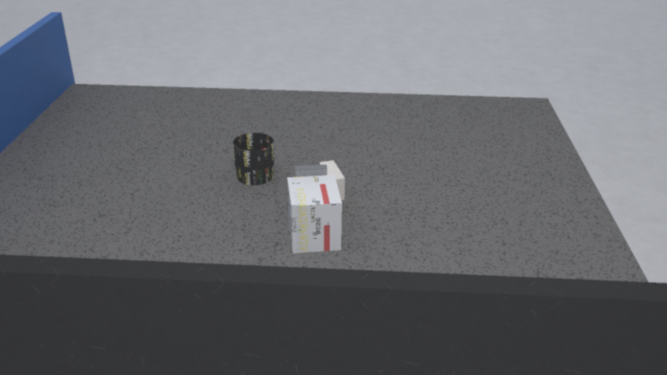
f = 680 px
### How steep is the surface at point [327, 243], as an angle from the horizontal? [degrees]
90

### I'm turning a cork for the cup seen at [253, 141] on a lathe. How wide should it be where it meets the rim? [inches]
2.4

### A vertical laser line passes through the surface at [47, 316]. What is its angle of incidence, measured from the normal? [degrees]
90

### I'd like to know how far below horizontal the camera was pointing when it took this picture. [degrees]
31

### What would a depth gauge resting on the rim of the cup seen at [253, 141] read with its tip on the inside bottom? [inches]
2.3

